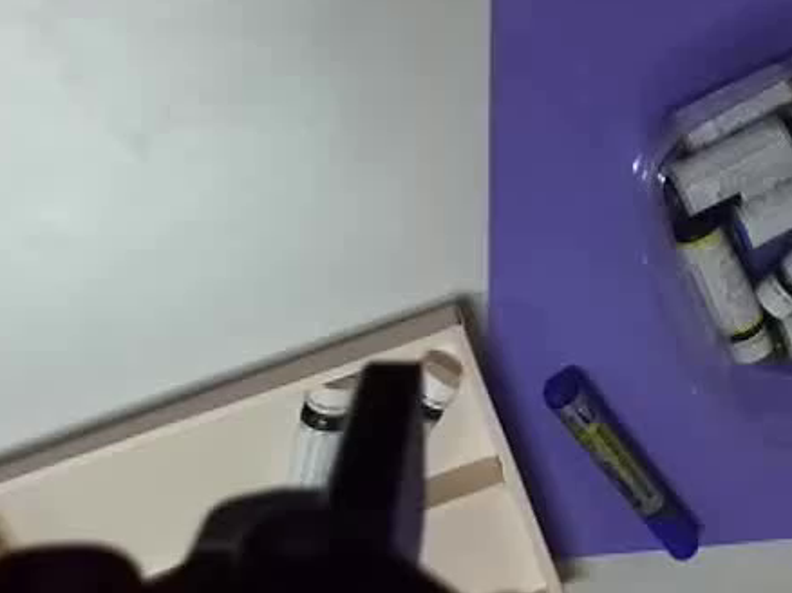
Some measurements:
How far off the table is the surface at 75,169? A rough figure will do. 0 centimetres
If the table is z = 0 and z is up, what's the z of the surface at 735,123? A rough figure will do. 3 centimetres
